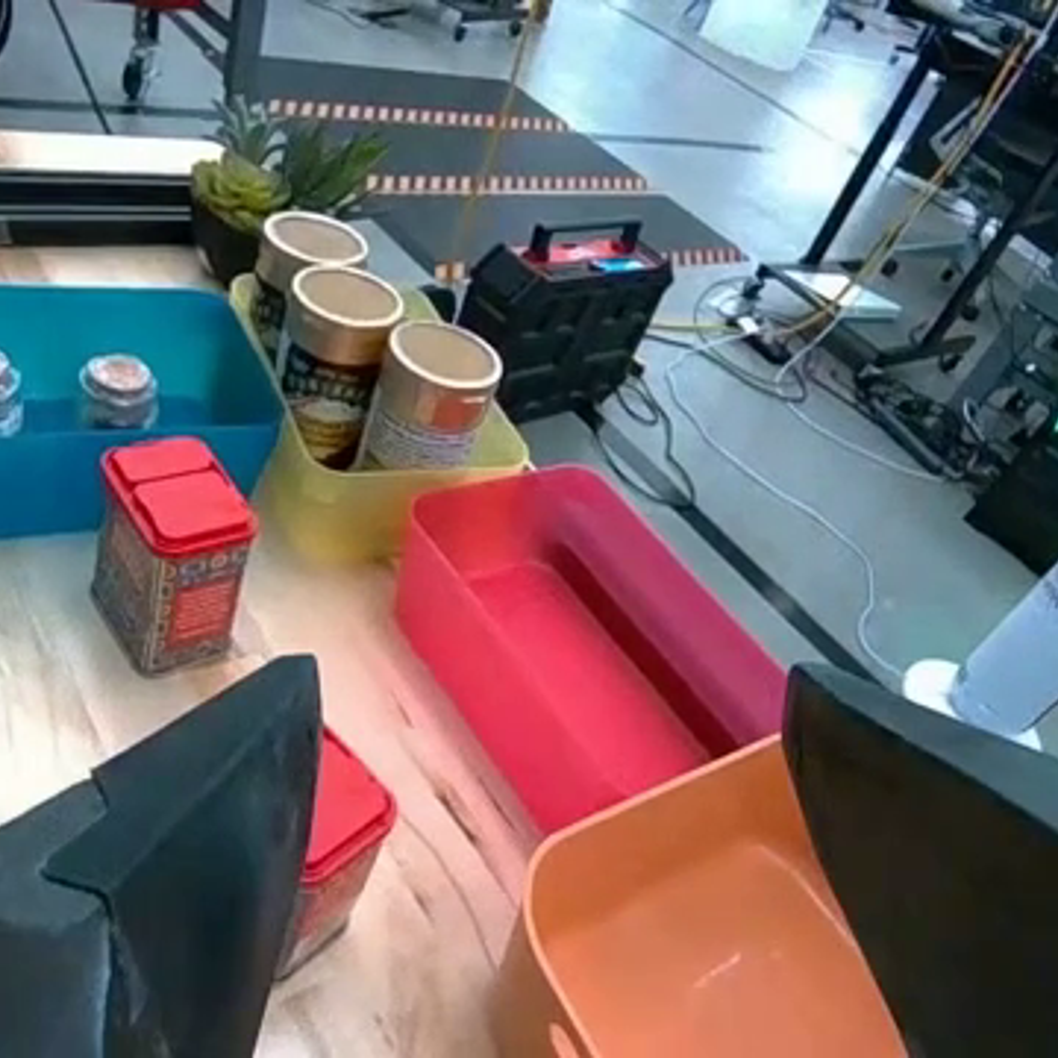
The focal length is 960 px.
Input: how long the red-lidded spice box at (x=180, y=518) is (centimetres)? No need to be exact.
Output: Roughly 10 cm.
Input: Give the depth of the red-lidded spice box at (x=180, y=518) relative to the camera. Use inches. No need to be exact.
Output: 15 in from the camera.
